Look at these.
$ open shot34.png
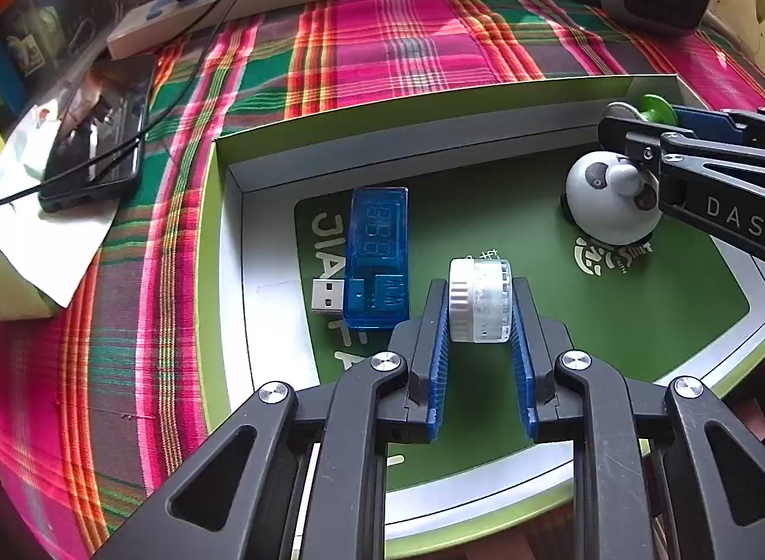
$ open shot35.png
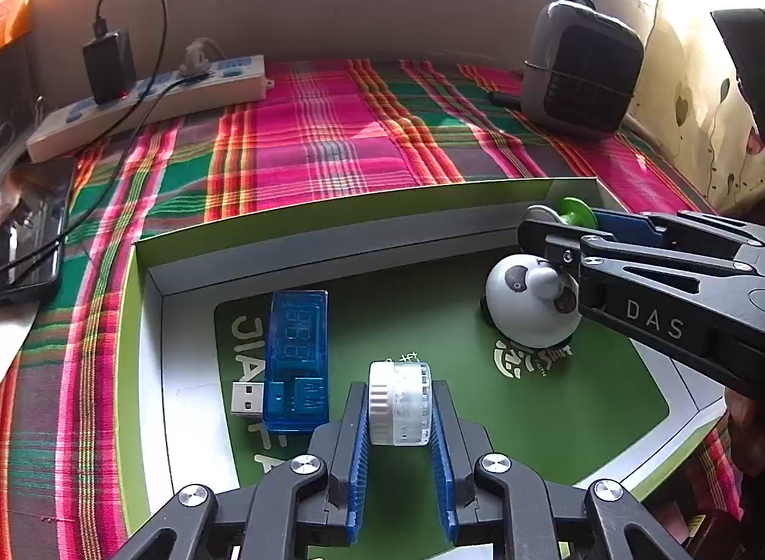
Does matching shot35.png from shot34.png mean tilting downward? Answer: no
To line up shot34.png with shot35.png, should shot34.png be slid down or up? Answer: down
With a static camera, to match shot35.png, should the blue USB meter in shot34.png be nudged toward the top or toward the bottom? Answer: toward the bottom
